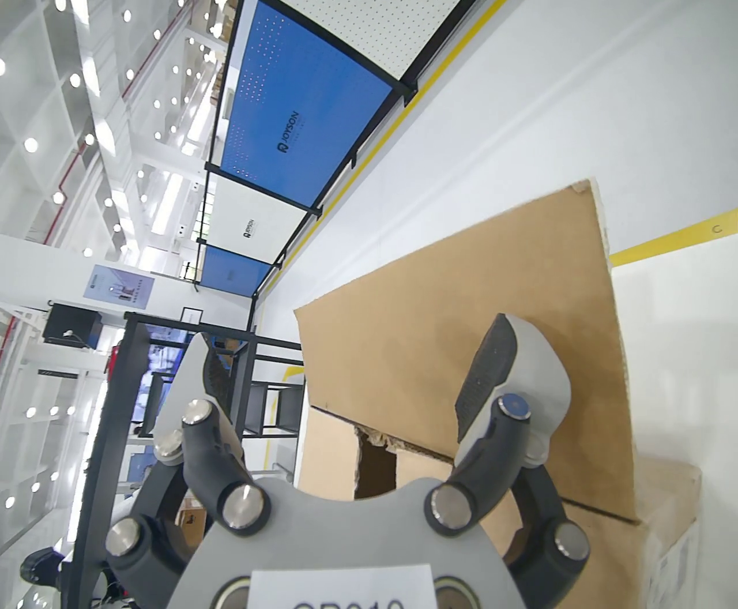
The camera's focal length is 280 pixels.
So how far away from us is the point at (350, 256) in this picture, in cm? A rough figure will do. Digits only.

214

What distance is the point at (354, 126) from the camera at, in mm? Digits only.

2127

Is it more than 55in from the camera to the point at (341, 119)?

yes

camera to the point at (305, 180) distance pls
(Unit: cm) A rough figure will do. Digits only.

260

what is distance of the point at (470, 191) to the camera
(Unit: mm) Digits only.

1258

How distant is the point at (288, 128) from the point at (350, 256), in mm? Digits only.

1129

